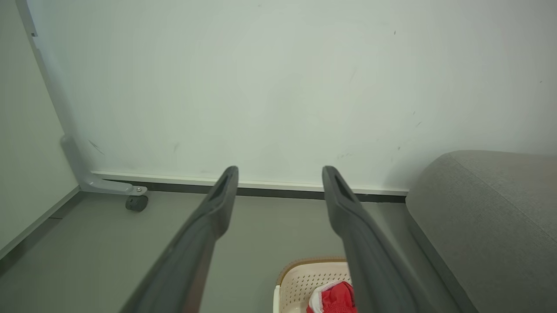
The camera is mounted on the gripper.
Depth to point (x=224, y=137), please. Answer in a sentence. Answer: Seen from the camera, point (x=224, y=137) lies at a depth of 66.6 centimetres.
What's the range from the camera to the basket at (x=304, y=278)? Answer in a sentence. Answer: The basket at (x=304, y=278) has a depth from the camera of 47.1 centimetres.
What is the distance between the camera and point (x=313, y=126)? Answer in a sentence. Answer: Point (x=313, y=126) is at a depth of 66.0 centimetres.
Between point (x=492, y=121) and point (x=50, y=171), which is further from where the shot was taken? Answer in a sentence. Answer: Of point (x=50, y=171) and point (x=492, y=121), the one sitting further away is point (x=492, y=121).
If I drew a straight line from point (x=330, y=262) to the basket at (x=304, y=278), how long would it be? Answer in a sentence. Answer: Measured in 3D, the distance from point (x=330, y=262) to the basket at (x=304, y=278) is 7.1 centimetres.
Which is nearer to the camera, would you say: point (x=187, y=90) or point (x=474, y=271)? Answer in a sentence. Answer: Of point (x=474, y=271) and point (x=187, y=90), the one nearer the lens is point (x=474, y=271).
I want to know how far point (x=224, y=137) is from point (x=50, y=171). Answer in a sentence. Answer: Point (x=224, y=137) and point (x=50, y=171) are 48.0 centimetres apart.
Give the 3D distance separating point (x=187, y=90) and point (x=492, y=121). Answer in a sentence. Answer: The actual distance between point (x=187, y=90) and point (x=492, y=121) is close to 98.6 centimetres.
